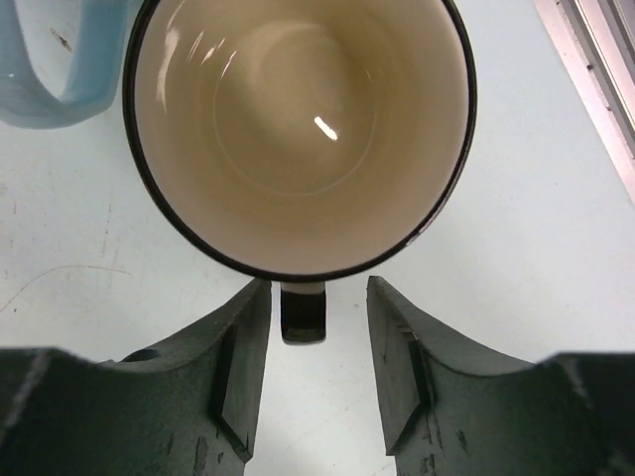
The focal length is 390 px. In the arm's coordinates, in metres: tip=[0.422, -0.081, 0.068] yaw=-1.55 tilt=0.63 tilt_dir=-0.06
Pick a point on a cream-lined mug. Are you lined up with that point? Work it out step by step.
Cream-lined mug: pixel (298, 129)
Where the gripper would land if lowered straight down: (318, 284)
Error right in the image: about -0.007 m
Error up in the image: about 0.058 m
Image right, in the arm's axes = (cos(yaw), sin(yaw)) = (cos(-1.55), sin(-1.55)) = (0.021, -1.000)
Image up, in the arm's axes = (-sin(yaw), cos(yaw)) = (1.000, 0.021)
Move = error right * image right + error up * image up = -0.007 * (0.021, -1.000) + 0.058 * (1.000, 0.021) = (0.058, 0.008) m
Goal = tip + move = (0.422, -0.081) + (0.058, 0.008) = (0.480, -0.073) m
Distance to move = sqrt(0.058^2 + 0.008^2) = 0.059 m
Lined up (within 0.02 m)? 0.059 >= 0.02, so no
